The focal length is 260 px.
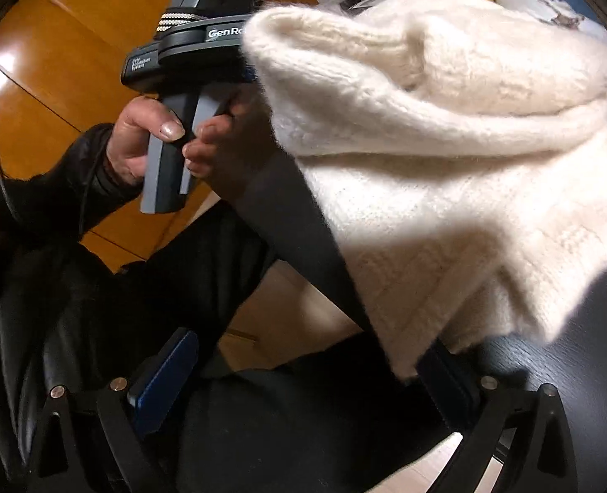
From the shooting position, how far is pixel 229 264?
35.8cm

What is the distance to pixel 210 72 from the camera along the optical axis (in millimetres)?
116

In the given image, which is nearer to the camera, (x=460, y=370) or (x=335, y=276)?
(x=460, y=370)

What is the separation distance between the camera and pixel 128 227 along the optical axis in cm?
111.8

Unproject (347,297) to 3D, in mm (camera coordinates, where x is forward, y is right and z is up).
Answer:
(145, 25, -30)

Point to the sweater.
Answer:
(450, 166)

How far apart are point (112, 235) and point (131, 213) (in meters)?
0.162

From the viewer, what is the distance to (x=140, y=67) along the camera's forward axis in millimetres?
106

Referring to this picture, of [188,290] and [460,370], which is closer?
[460,370]

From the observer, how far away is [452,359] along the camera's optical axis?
81mm

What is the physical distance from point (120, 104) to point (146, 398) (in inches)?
51.48

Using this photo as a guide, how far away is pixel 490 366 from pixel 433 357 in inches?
1.44

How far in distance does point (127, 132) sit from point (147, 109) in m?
0.035

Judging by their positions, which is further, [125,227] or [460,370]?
[125,227]

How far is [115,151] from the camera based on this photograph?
16.4 centimetres

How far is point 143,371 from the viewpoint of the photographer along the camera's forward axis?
0.070 m

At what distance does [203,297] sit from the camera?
0.331m

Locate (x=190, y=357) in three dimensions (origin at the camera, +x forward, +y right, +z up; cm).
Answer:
(9.5, -4.9, -4.8)
